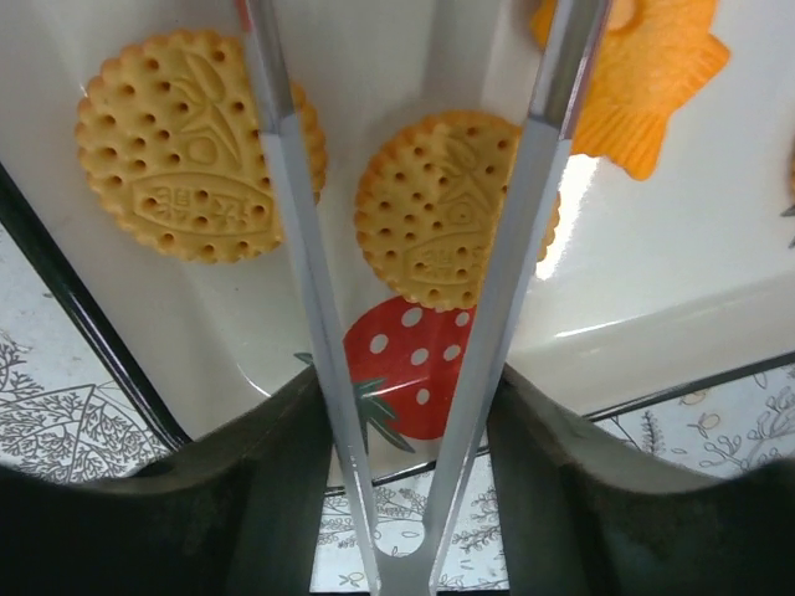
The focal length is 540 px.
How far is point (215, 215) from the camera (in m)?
0.115
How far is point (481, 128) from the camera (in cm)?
11.5
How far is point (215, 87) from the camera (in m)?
0.103
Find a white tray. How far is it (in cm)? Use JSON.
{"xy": [676, 294], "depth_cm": 15.6}
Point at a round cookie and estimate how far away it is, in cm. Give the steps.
Location: (172, 158)
Opposite edges: (147, 40), (194, 259)
Size in the image = sqrt((194 - 147)**2 + (259 - 40)**2) = 224 px
Real size ~ 4.4 cm
Distance from the camera = focal length * real size / size in the image = 540 * 4.4 / 224 = 10.6 cm
